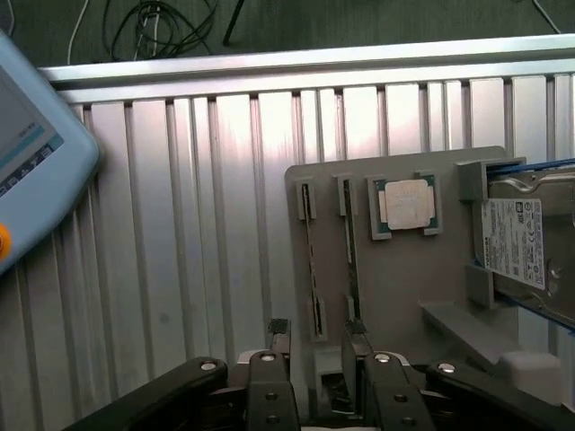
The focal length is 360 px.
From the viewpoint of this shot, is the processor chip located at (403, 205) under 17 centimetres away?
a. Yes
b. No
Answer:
b
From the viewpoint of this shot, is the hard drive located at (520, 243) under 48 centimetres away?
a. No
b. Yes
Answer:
b
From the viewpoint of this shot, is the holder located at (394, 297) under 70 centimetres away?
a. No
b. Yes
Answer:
b
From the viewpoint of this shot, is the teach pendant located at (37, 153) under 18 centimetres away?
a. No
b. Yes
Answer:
a
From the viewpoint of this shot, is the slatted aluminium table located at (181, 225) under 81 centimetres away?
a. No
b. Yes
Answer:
b
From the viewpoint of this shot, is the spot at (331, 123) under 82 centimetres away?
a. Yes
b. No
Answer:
a
